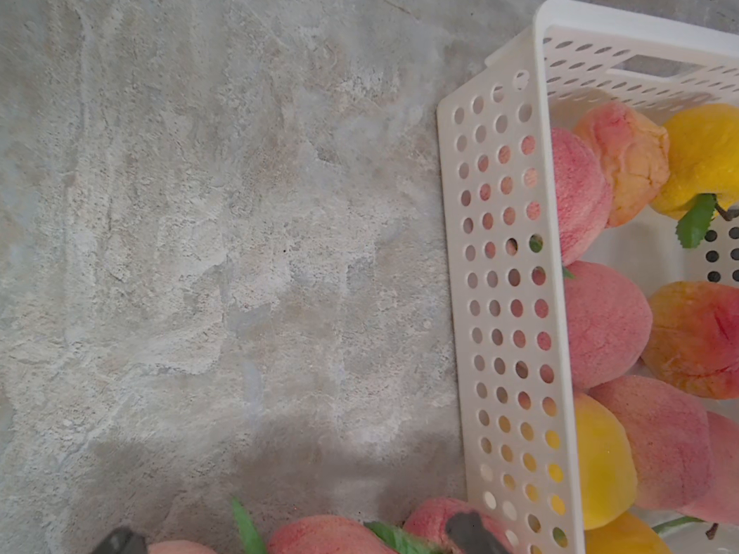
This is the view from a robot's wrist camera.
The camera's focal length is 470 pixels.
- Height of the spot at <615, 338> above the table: 6.7 cm
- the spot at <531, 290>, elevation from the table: 6.2 cm
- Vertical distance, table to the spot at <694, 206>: 3.9 cm
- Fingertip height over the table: 14.2 cm
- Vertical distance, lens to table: 23.2 cm
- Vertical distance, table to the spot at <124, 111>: 0.0 cm
